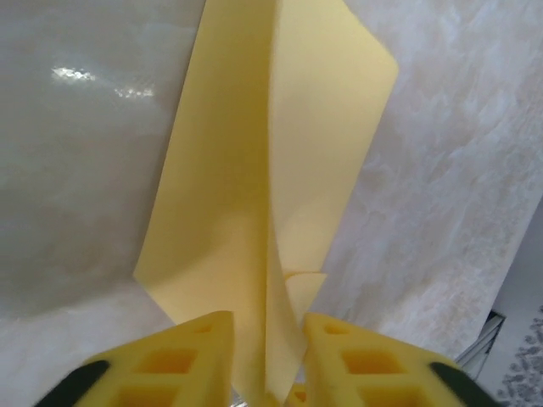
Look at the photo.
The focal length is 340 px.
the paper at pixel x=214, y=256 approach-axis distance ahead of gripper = 2.8 cm.
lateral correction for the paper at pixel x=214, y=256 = Left.
